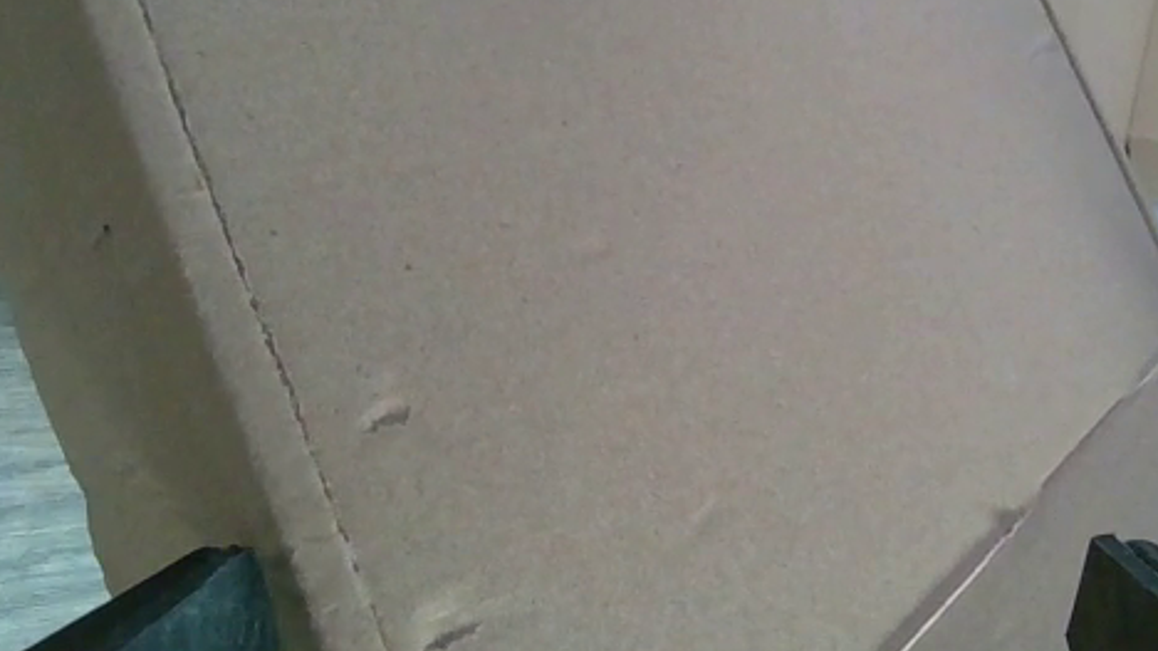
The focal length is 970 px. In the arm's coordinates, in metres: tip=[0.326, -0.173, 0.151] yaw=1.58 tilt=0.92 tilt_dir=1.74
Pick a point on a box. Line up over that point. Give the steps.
Box: at (555, 206)
Where the gripper would land: (499, 514)
Error right in the image ≈ 0.028 m
Error up in the image ≈ 0.028 m
Image right, in the arm's axes = (cos(yaw), sin(yaw)) = (cos(1.58), sin(1.58)) = (-0.009, 1.000)
Image up, in the arm's axes = (-sin(yaw), cos(yaw)) = (-1.000, -0.009)
Move = error right × image right + error up × image up = 0.028 × (-0.009, 1.000) + 0.028 × (-1.000, -0.009) = (-0.028, 0.028) m
Target = tip + move = (0.326, -0.173) + (-0.028, 0.028) = (0.298, -0.145) m
Length of the move = √((-0.028)² + 0.028²) = 0.040 m
Lined up already (within 0.02 m)? 0.040 ≥ 0.02, so no
